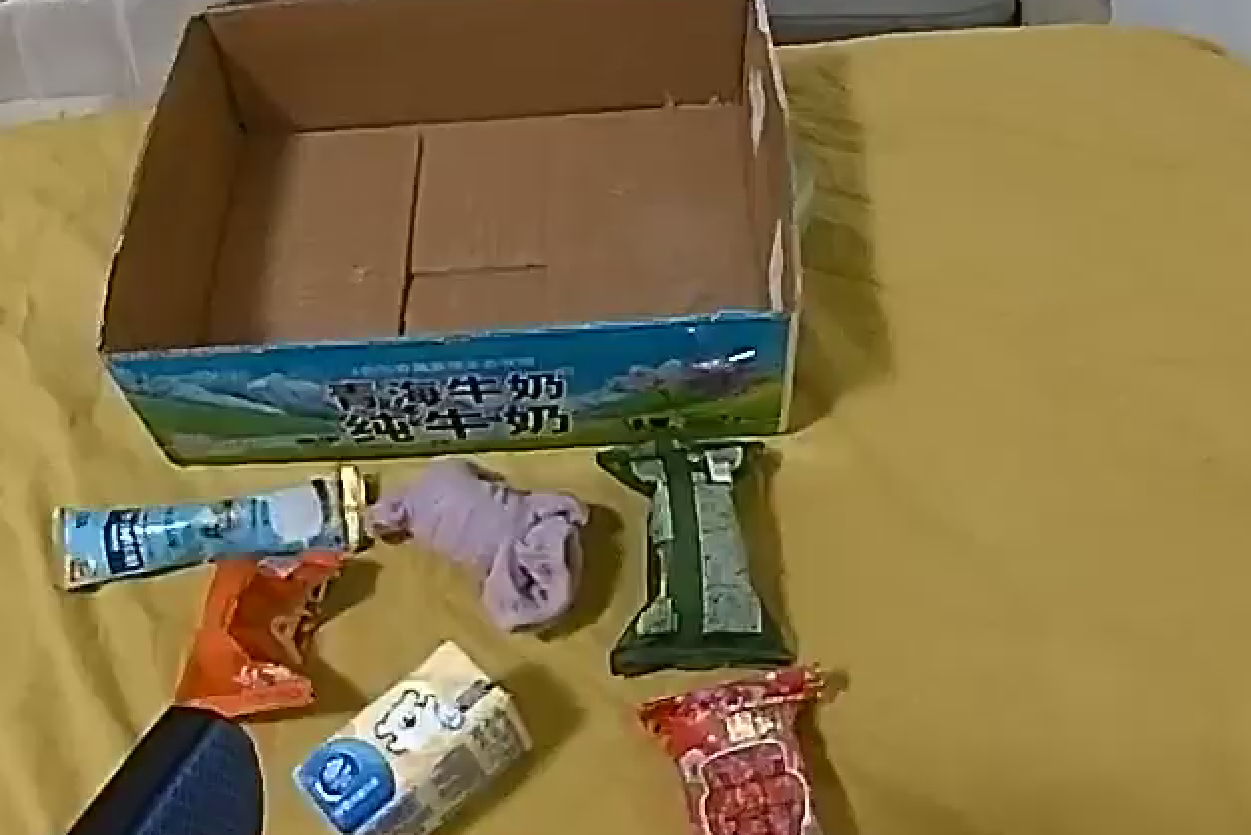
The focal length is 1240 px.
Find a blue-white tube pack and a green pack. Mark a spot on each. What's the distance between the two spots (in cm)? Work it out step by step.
Blue-white tube pack: at (192, 539), depth ≈ 55.4 cm
Green pack: at (700, 586), depth ≈ 53.7 cm
Gap across the image ≈ 25.2 cm
Depth gap = 55.4 − 53.7 = 1.7 cm
Straight-line distance = √(gap across the image² + depth gap²) = √(25.2² + 1.7²) = 25.3 cm
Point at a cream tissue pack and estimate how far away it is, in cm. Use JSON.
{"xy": [425, 760], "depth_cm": 46.4}
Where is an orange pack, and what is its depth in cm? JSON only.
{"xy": [251, 640], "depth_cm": 51.8}
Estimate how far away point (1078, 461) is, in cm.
59.8
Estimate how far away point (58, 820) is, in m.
0.47
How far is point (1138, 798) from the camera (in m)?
0.50
